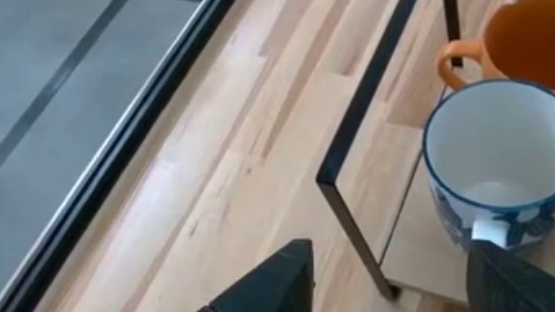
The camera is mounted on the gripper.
> Is the patterned mug at pixel (503, 141) sitting left or right of the fingertips?
A. left B. right
B
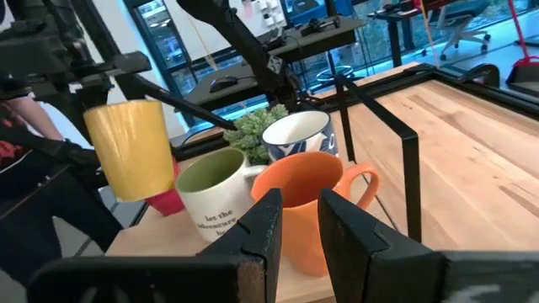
> Is the handle at pixel (362, 168) sitting left or right of the fingertips?
A. right B. left
A
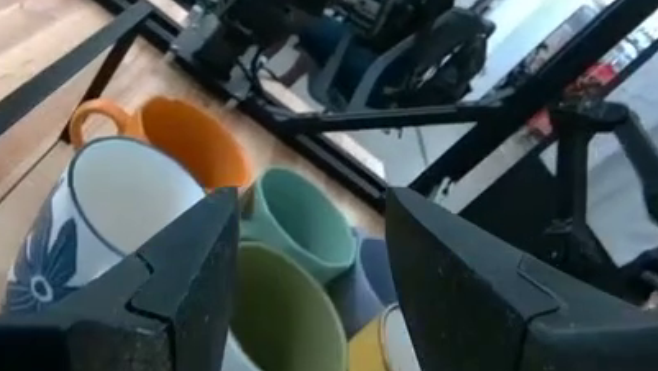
> Is the blue-flowered mug at pixel (127, 189) sitting left or right of the fingertips?
A. left B. right
A
